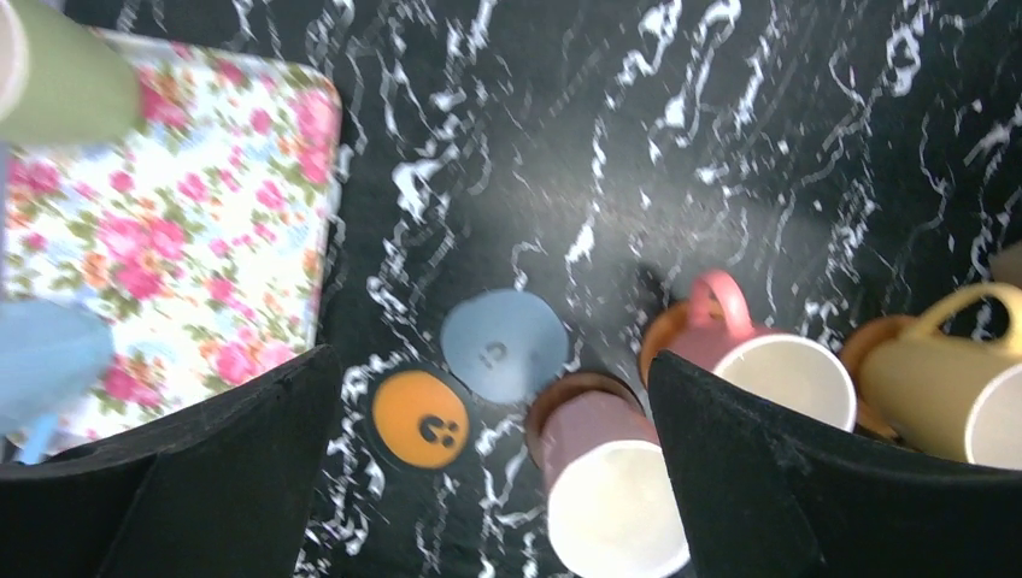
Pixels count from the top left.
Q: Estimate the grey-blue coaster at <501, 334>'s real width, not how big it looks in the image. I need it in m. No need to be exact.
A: 0.09 m.
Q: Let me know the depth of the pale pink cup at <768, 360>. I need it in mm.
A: 274 mm.
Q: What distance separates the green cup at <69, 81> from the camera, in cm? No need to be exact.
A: 28 cm.
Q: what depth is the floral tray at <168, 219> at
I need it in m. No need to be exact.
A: 0.36 m.
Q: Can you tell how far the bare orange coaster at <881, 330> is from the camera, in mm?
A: 373 mm.
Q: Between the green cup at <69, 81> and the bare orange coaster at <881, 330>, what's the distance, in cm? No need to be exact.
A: 54 cm.
